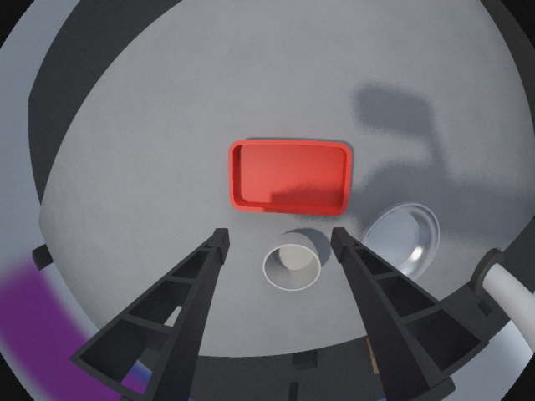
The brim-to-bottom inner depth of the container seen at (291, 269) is 31 millimeters.
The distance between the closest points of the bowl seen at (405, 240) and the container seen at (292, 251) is 37 millimeters.
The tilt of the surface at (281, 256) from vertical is 90 degrees.
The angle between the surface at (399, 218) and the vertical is 90 degrees.
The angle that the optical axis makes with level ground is 73 degrees.
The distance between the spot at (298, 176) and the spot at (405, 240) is 143 millimeters.
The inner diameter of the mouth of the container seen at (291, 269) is 52 millimeters.
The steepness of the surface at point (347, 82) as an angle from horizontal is 0 degrees.
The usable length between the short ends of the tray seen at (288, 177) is 102 millimeters.
